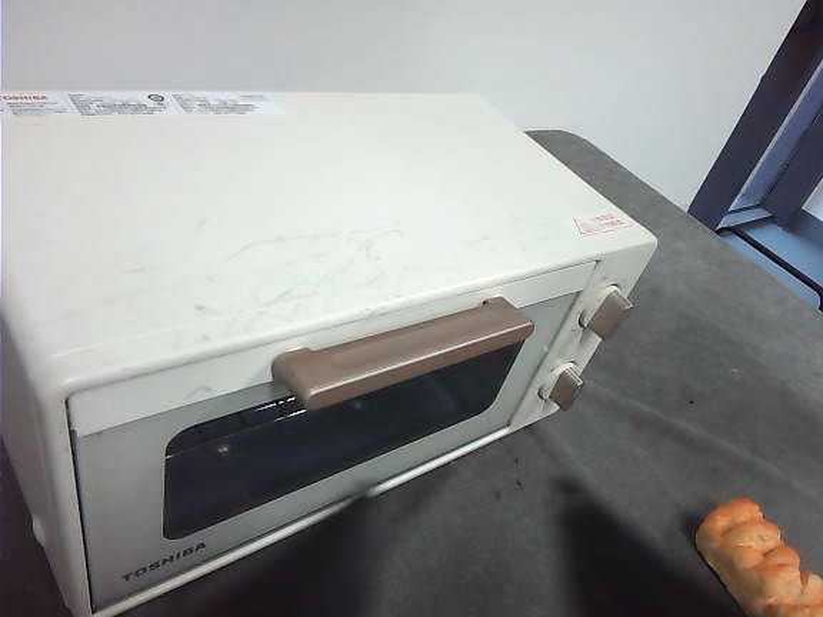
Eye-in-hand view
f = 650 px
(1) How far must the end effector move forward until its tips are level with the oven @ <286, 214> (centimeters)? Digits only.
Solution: 22.1
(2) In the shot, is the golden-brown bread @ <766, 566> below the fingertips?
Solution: Yep
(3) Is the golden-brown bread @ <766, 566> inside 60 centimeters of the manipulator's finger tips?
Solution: Yep
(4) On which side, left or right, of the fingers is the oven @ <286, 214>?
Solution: left
